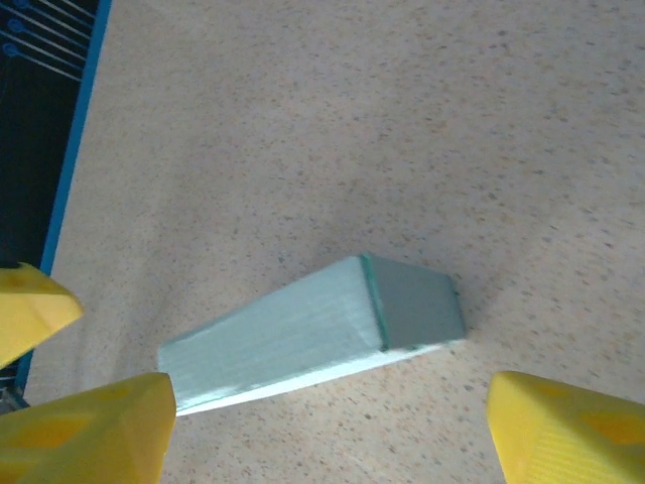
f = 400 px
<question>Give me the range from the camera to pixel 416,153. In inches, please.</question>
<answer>Looks like 10.6 inches.</answer>
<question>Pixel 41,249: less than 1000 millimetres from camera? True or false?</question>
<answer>true</answer>
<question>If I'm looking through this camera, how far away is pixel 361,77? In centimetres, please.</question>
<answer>Depth: 30.6 centimetres.</answer>
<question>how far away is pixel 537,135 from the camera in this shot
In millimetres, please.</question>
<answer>Around 226 millimetres.</answer>
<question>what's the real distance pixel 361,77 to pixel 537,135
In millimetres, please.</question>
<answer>I get 141 millimetres.</answer>
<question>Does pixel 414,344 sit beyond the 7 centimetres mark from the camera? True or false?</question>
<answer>true</answer>
